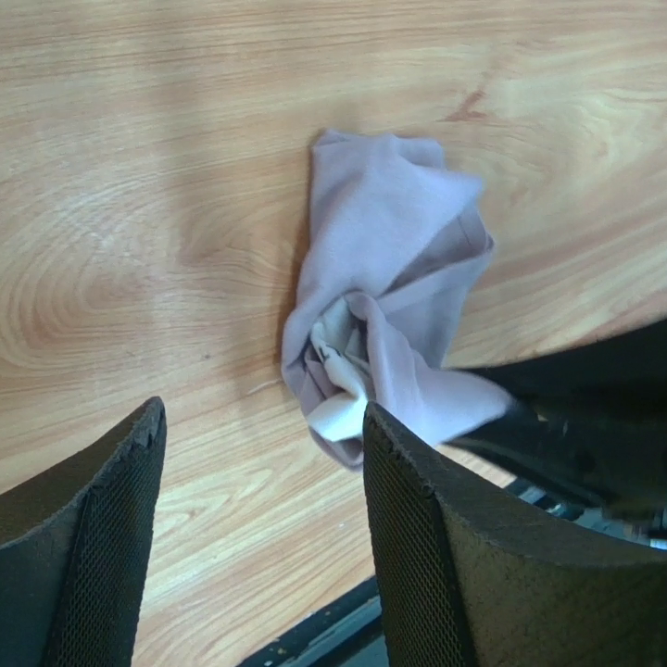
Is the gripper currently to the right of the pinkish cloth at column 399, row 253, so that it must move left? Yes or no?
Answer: no
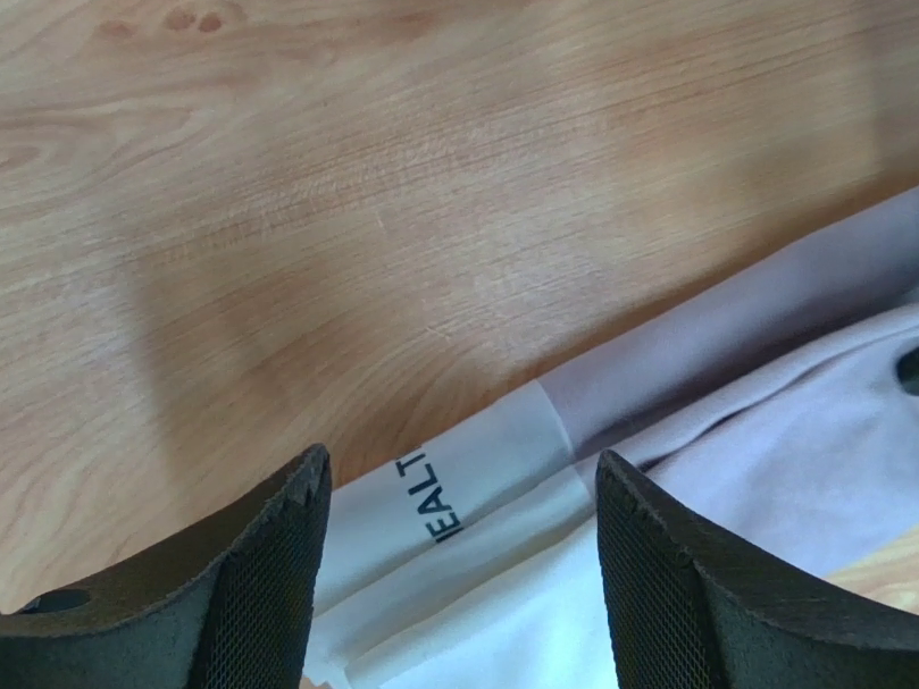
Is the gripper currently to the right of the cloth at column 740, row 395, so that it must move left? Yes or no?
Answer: no
